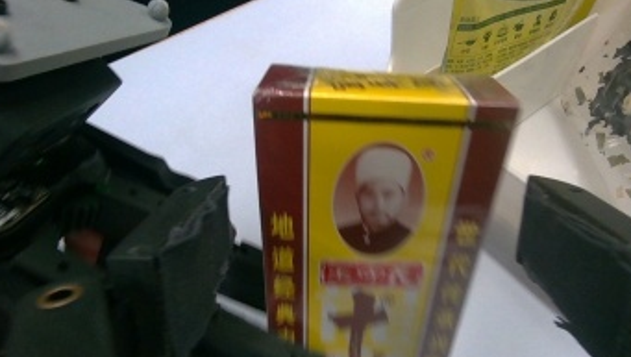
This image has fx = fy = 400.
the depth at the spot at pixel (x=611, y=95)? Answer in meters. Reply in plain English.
The spot at pixel (x=611, y=95) has a depth from the camera of 0.219 meters.
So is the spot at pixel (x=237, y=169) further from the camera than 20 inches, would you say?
no
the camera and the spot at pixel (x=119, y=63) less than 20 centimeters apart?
no
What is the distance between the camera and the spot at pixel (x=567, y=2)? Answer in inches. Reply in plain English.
Looking through the camera, the spot at pixel (x=567, y=2) is about 8.2 inches away.
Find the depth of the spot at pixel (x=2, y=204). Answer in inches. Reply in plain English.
The camera is separated from the spot at pixel (x=2, y=204) by 4.5 inches.
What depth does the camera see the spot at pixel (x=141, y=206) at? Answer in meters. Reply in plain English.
The spot at pixel (x=141, y=206) appears at a camera distance of 0.141 meters.
